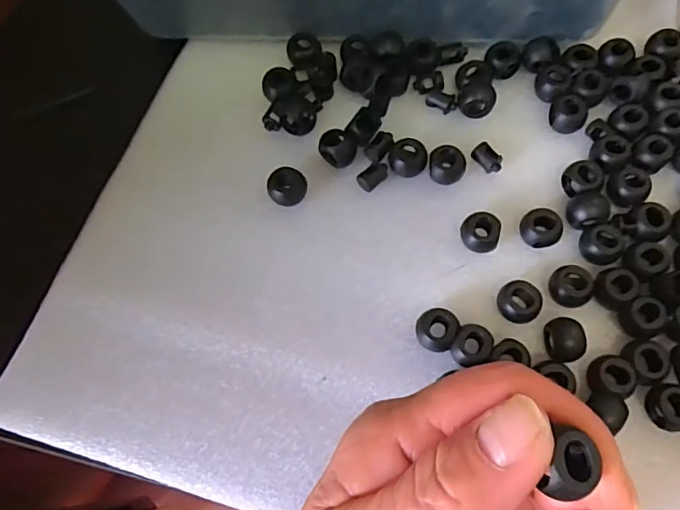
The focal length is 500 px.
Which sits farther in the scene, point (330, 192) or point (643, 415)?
point (330, 192)

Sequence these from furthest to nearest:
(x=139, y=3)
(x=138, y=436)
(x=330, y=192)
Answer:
(x=139, y=3)
(x=330, y=192)
(x=138, y=436)

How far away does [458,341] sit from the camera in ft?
0.69

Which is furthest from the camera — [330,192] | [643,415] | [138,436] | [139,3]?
[139,3]

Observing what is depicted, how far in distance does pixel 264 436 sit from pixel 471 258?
0.12 meters

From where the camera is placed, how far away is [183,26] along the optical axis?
328mm

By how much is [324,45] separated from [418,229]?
5.17 inches

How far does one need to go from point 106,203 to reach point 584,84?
0.927ft

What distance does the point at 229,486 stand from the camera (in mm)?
213

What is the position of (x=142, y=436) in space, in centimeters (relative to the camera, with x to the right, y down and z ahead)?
(-8.9, 8.2, 23.0)

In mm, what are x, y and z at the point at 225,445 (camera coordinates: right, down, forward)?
(-49, 83, 220)

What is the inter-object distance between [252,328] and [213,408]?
0.04 metres

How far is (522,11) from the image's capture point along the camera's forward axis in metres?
0.26

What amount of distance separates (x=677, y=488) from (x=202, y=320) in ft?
0.72

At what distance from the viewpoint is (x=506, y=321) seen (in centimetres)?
22.3

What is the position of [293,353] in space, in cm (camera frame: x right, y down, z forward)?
(-2.1, 4.5, 23.1)

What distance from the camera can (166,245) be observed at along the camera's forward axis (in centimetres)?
27.9

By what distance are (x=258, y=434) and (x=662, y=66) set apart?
0.27 metres

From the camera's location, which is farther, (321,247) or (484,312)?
(321,247)

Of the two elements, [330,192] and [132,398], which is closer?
[132,398]

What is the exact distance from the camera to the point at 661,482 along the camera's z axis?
194 millimetres

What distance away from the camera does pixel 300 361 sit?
0.23m

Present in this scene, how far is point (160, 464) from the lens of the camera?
0.22 m
